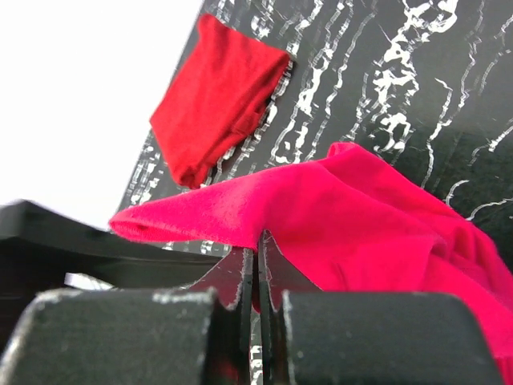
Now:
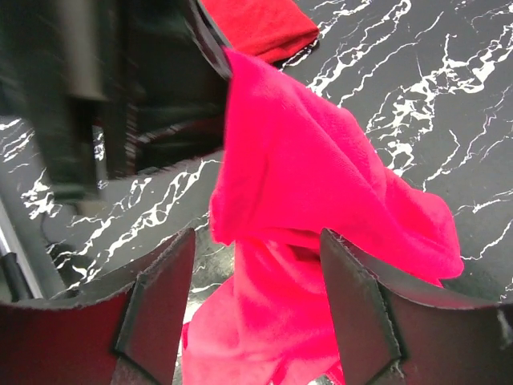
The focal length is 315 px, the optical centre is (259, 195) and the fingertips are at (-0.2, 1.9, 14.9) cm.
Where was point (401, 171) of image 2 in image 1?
[402, 143]
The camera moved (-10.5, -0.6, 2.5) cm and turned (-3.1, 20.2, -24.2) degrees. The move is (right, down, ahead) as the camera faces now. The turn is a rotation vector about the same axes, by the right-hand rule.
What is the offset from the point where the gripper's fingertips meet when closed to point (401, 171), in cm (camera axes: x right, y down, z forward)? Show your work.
Same point in image 1: (402, 143)
Lens distortion: small
Without the rotation = (402, 143) rotated by (3.1, -20.2, 24.2) degrees = (297, 167)
Parallax in x = 297 − 401 = -104 px
Pixels from centre = 297 − 259 = 38 px
Depth = (focal length × move right − pixels from centre × move ahead) / parallax = (315 × (-10.5) − 38 × 2.5) / (-104) = (-3307.5 − 95) / (-104) = -3402.5 / (-104) = 32.7 cm
Right of the camera = (x − centre x) × depth / focal length = (401 − 259) × 32.7 / 315 = 14.7 cm
Down from the camera = (y − centre y) × depth / focal length = (171 − 195) × 32.7 / 315 = -2.5 cm
Offset = (right, down, depth) − fingertips = (14.7, -2.5, 32.7) − (-0.2, 1.9, 14.9) = (14.9, -4.4, 17.8) cm
Would the fingertips close on that exact spot? no
